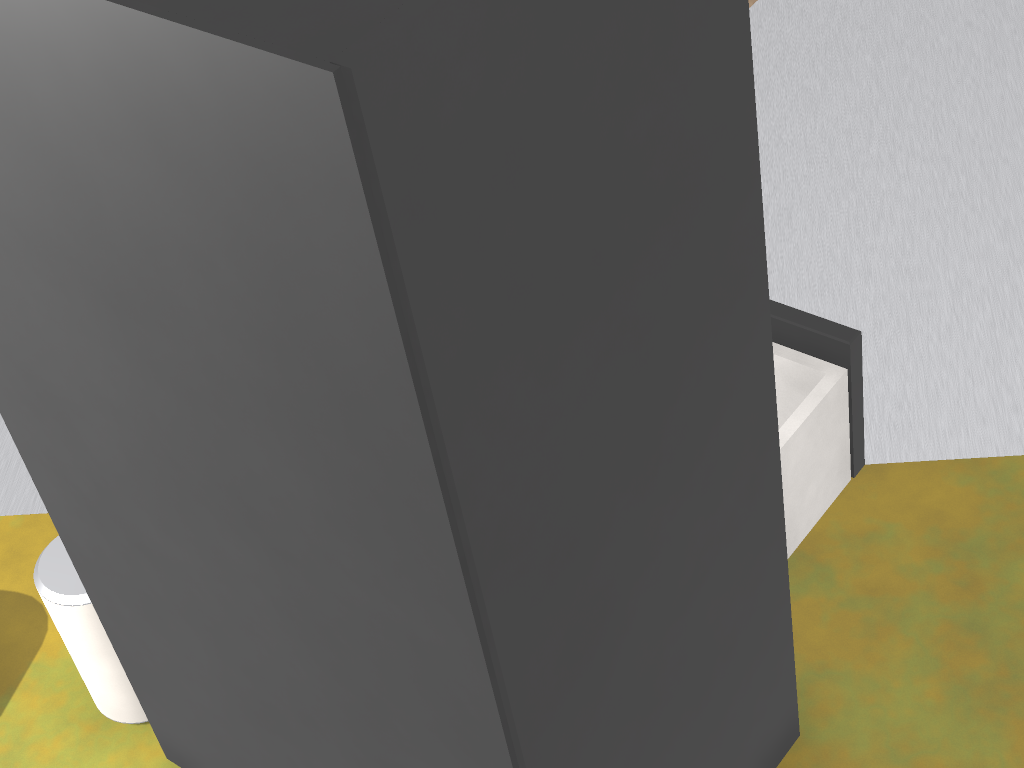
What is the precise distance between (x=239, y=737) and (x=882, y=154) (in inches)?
74.81

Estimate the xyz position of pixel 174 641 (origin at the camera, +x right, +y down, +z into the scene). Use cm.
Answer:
(-17.7, 13.5, 92.8)

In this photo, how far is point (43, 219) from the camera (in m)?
0.70

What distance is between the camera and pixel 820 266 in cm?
247.6

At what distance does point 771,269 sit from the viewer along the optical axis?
248.8cm

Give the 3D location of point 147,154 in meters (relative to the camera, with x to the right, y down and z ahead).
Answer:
(-0.128, -0.080, 0.620)

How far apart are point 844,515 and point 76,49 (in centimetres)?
67.0

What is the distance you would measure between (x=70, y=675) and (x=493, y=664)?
20.00 inches

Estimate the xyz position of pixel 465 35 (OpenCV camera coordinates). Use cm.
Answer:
(-1.5, -11.0, 55.7)

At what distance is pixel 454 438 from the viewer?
2.059 feet

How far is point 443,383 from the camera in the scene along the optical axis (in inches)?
24.04

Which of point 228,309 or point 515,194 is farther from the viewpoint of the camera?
point 228,309

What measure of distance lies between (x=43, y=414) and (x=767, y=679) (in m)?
0.40

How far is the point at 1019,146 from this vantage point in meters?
2.61

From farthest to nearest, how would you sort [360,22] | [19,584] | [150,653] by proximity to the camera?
1. [19,584]
2. [150,653]
3. [360,22]

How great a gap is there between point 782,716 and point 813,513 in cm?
11.7

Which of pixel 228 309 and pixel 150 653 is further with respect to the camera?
pixel 150 653

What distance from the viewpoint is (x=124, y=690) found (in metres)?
1.07

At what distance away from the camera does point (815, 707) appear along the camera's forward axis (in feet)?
3.37

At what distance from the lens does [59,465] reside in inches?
34.25

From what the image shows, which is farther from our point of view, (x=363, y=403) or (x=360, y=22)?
(x=363, y=403)

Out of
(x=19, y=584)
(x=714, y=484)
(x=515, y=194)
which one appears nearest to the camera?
(x=515, y=194)

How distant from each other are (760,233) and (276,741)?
0.38 metres
